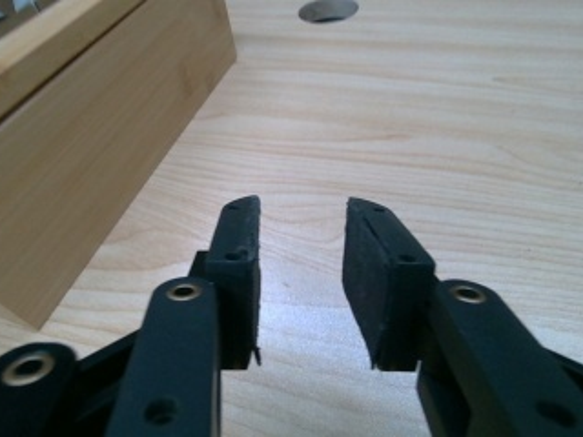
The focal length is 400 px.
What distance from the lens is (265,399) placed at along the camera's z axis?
138mm

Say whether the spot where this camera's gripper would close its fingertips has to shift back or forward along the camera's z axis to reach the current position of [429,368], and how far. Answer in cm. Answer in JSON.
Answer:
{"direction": "back", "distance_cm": 4.0}

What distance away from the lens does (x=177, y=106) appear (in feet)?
0.773

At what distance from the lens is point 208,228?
0.192 metres

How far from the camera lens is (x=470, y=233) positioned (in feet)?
0.568

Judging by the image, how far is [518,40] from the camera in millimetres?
266

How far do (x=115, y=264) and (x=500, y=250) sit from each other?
0.559 ft

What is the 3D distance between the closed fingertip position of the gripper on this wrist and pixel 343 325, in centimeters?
5.6

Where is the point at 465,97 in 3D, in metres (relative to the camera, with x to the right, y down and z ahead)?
(0.100, -0.070, 0.234)

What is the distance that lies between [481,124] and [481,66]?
0.194 ft

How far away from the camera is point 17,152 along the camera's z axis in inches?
5.66

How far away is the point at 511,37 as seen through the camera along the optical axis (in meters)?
0.269

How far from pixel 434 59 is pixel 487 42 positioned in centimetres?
3.9

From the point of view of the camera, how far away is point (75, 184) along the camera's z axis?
0.173 meters

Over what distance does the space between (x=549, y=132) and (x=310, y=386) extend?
0.575 ft

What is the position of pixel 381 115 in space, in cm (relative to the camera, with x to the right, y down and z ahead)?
(5.2, -6.0, 23.2)

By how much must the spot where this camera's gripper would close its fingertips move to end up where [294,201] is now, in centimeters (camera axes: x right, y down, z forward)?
(-0.2, -1.5, 8.5)

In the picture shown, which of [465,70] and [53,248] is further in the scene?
[465,70]

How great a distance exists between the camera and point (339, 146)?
0.719 feet

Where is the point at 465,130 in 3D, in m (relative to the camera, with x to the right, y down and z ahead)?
(0.092, -0.047, 0.215)

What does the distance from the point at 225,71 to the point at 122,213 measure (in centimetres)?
13.6

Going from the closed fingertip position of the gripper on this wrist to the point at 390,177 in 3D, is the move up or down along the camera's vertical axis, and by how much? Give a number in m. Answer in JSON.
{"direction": "up", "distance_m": 0.027}

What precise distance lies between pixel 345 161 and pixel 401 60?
0.338 feet

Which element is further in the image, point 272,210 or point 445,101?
point 445,101

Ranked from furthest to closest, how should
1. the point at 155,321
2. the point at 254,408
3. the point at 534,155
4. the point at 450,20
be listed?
the point at 450,20
the point at 534,155
the point at 254,408
the point at 155,321

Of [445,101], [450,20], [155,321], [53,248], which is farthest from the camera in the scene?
[450,20]

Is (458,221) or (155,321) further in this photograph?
(458,221)
